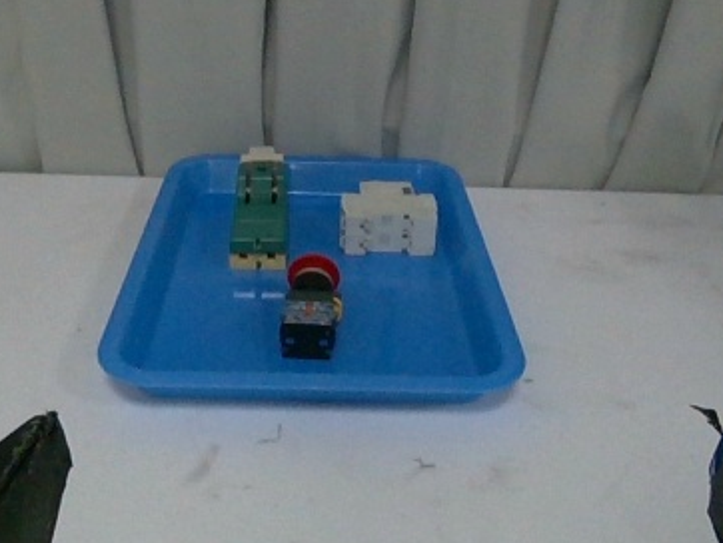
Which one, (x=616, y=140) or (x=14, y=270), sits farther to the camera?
(x=616, y=140)

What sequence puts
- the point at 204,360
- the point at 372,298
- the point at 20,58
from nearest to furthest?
the point at 204,360 < the point at 372,298 < the point at 20,58

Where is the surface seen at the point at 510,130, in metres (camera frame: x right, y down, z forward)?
(0.133, -0.127, 0.728)

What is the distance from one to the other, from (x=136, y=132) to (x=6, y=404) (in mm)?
324

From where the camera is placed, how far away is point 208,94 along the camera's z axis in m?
0.69

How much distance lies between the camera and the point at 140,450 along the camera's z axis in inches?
17.73

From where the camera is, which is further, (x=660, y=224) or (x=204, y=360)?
(x=660, y=224)

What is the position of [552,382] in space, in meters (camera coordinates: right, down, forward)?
(0.123, 0.072, 0.528)

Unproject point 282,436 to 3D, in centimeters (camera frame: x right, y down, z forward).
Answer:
(-4.7, 9.6, 46.8)

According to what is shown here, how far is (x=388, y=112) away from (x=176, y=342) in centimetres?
30.6

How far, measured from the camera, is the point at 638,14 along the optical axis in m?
0.67

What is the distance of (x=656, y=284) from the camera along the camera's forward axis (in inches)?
25.20

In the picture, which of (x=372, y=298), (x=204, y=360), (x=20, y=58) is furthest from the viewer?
(x=20, y=58)

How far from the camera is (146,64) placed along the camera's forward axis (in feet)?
2.19

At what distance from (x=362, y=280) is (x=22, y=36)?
0.35 m

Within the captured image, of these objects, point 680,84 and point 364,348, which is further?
point 680,84

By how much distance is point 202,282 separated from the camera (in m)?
0.60

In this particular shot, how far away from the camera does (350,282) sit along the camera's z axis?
61.0 centimetres

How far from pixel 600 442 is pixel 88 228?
432 millimetres

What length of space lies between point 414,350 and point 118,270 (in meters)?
0.24

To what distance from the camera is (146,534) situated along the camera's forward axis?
40.2 centimetres

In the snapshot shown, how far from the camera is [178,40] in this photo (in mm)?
656

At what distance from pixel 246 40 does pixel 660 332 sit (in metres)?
0.40
